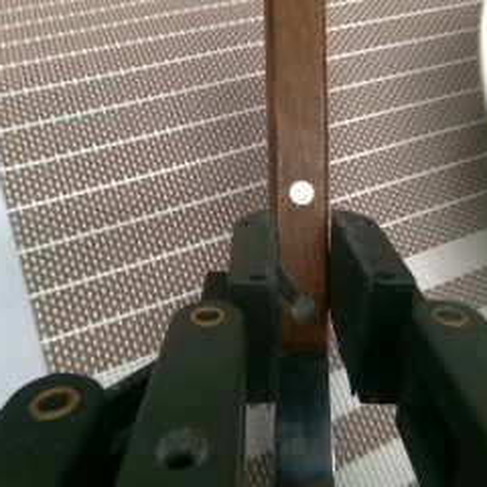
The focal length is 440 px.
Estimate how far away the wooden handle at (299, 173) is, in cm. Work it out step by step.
Actual size ≈ 1.3 cm
Edge pixels: (268, 175), (327, 173)
Apparent size = √((327 - 268)² + (175 - 173)²) = 59 px
Depth = focal length · actual size / apparent size = 440 · 1.3 / 59 = 9.7 cm
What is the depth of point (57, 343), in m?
0.116
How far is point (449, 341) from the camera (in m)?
0.066
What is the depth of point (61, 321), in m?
0.118
